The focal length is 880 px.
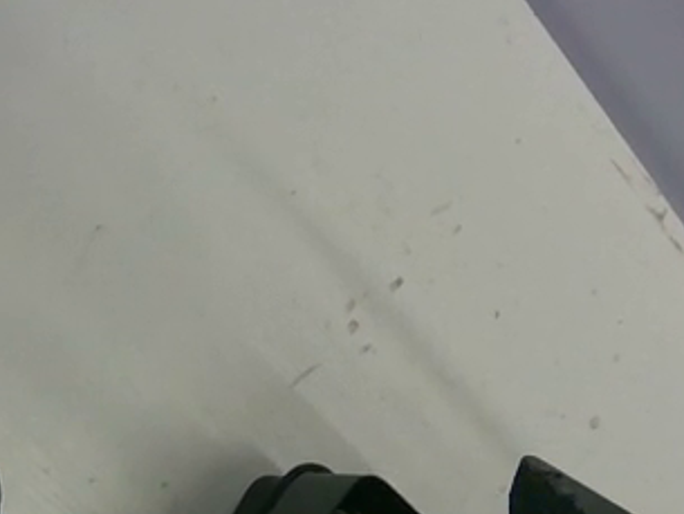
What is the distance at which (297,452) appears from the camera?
434 millimetres

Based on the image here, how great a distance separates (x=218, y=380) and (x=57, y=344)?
0.08m

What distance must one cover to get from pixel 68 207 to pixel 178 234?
0.05 meters

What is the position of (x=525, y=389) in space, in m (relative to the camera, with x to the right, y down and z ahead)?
(0.108, 0.079, 0.517)

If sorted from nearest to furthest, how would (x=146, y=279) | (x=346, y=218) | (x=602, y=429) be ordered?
(x=146, y=279) < (x=346, y=218) < (x=602, y=429)

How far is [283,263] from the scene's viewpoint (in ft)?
1.48

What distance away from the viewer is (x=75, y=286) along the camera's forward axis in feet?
1.29

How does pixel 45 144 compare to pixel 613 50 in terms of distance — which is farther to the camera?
pixel 613 50

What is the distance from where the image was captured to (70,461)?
1.235 ft

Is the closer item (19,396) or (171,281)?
(19,396)

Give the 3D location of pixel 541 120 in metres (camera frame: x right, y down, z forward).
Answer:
(0.122, -0.082, 0.559)

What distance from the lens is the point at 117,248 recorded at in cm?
40.6

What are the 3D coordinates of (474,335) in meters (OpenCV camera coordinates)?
(0.075, 0.046, 0.504)

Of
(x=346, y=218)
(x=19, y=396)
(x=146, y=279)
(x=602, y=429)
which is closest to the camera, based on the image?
(x=19, y=396)

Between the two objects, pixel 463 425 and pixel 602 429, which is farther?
pixel 602 429

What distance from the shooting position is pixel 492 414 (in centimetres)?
50.1

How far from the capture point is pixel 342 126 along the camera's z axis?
19.00 inches

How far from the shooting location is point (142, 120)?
42.5 centimetres

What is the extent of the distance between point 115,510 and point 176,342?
8.4 centimetres

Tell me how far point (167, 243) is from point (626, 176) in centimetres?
32.0

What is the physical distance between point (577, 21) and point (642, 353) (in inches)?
8.36

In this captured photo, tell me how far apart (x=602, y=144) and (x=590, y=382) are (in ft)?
0.50

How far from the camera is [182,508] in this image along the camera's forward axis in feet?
1.31
